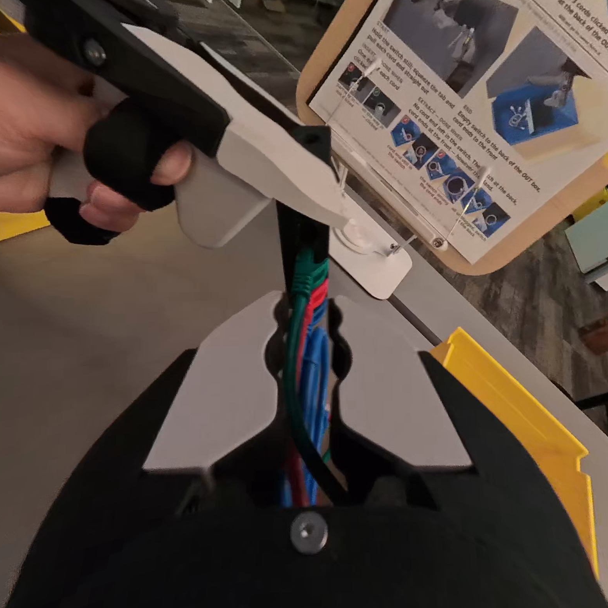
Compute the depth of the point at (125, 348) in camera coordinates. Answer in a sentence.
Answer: The z-distance from the camera to the point at (125, 348) is 296 mm.
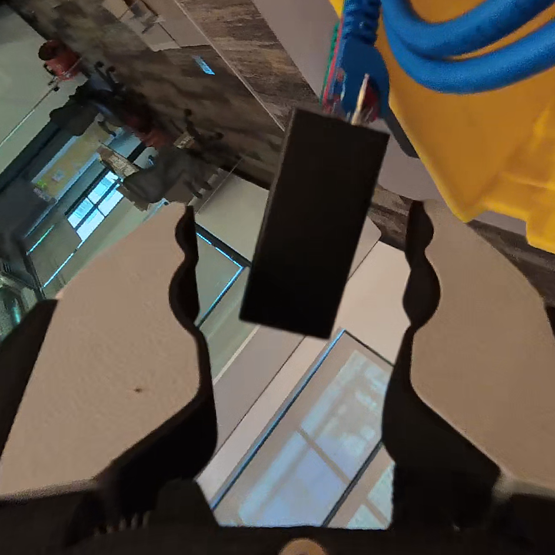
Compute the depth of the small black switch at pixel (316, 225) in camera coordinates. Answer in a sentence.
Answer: The z-distance from the camera to the small black switch at pixel (316, 225) is 110 mm.
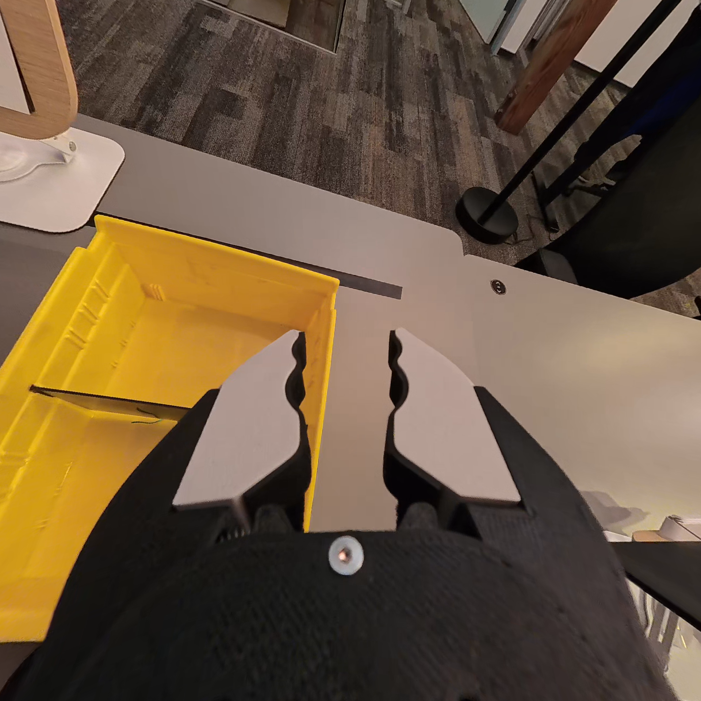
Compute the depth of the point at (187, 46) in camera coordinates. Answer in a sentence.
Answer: The z-distance from the camera to the point at (187, 46) is 1626 mm.
